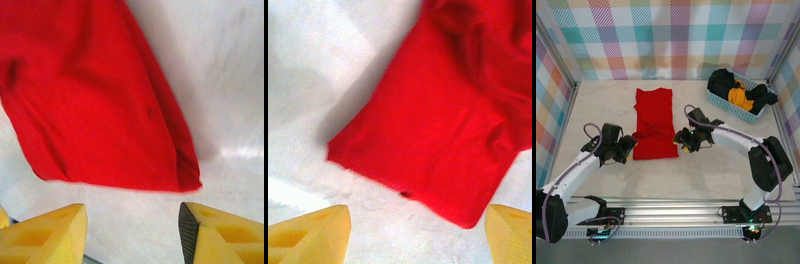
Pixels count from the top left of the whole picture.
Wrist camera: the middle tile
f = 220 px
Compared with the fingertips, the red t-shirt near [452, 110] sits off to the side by 3.3 centimetres right.
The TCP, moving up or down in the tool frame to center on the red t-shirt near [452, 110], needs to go 0.4 centimetres up.
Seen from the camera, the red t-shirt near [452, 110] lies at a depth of 19.8 centimetres.
